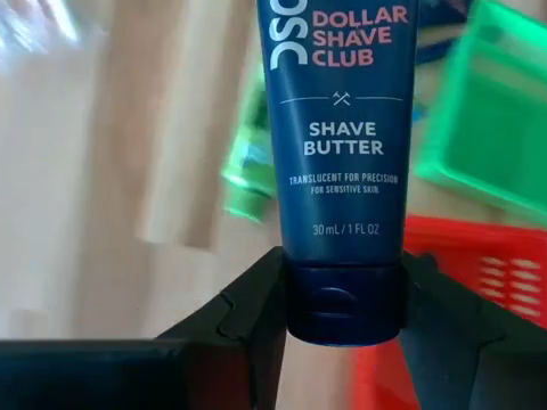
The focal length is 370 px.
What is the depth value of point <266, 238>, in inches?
Approximately 9.3 inches.
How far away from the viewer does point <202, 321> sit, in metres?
Approximately 0.065 metres.
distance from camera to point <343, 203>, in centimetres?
Approximately 8.2 centimetres.
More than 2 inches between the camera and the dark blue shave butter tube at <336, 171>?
Yes.
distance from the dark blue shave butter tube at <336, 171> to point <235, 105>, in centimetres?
Approximately 17.4 centimetres.
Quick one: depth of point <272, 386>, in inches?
Approximately 3.3 inches.
